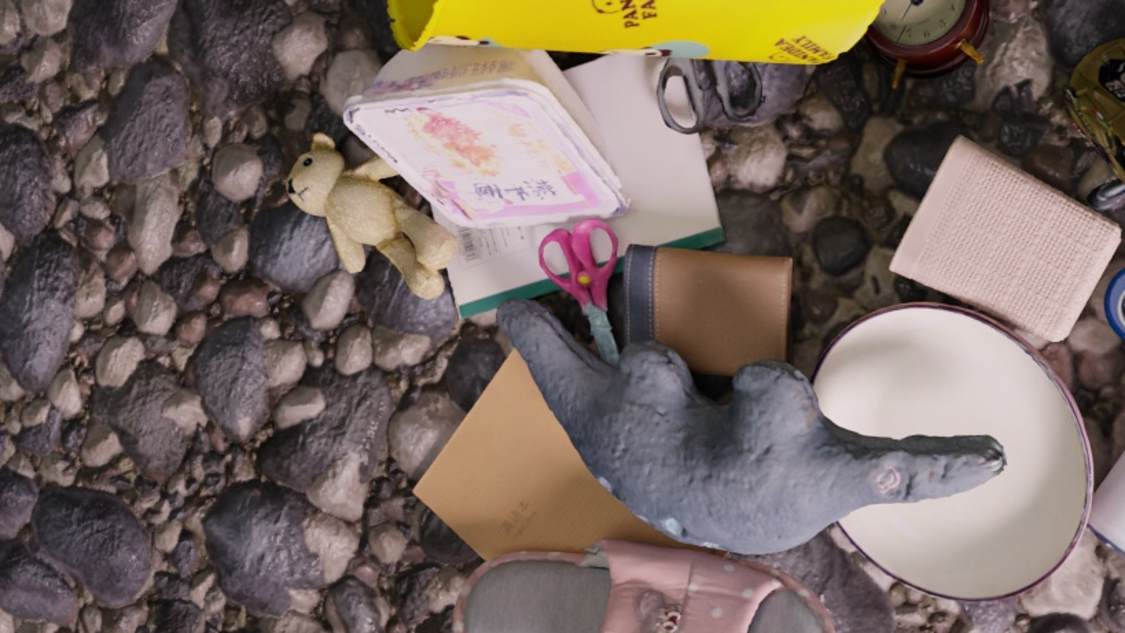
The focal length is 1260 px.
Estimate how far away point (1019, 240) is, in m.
0.725
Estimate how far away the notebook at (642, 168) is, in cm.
89.1
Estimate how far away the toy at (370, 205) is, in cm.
90.6
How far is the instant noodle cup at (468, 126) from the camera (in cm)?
81.8
